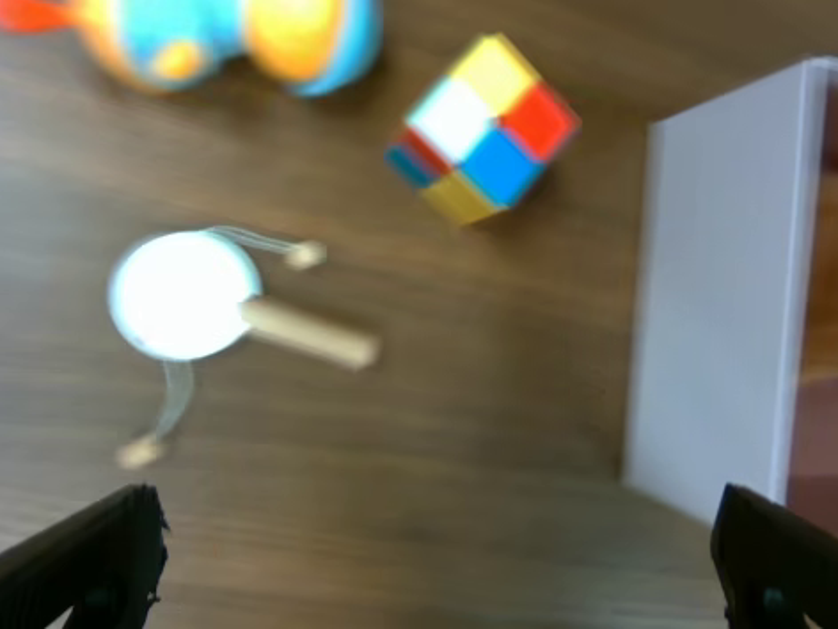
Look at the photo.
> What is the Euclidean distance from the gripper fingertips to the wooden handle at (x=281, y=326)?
Roughly 157 millimeters.
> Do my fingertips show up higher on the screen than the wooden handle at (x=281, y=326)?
No.
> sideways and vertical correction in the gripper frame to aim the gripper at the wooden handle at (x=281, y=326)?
Left: 65 millimeters / down: 37 millimeters.
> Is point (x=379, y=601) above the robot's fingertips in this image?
No.
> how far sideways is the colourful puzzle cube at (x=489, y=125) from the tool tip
Right: 19 millimeters.
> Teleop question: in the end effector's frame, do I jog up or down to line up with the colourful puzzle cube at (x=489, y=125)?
Up.
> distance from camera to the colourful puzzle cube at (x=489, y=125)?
Roughly 224 millimeters.
